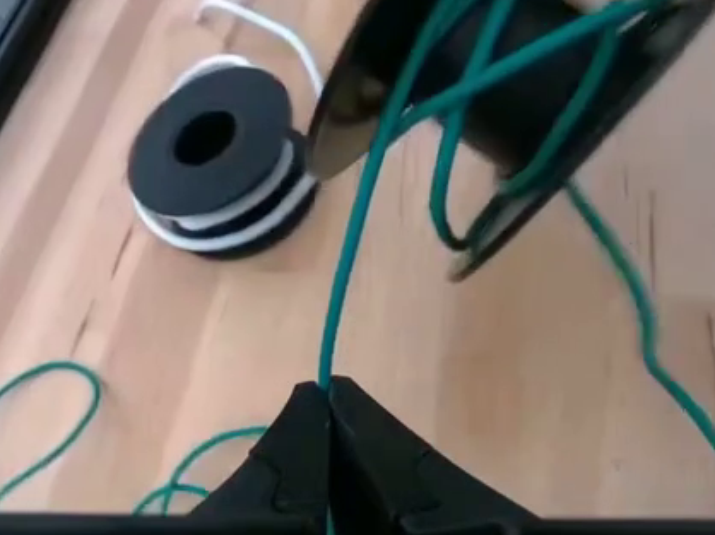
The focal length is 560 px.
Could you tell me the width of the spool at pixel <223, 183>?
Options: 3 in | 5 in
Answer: 3 in
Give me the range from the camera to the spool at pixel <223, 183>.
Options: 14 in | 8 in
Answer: 8 in
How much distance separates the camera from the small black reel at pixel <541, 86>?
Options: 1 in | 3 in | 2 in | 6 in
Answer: 3 in
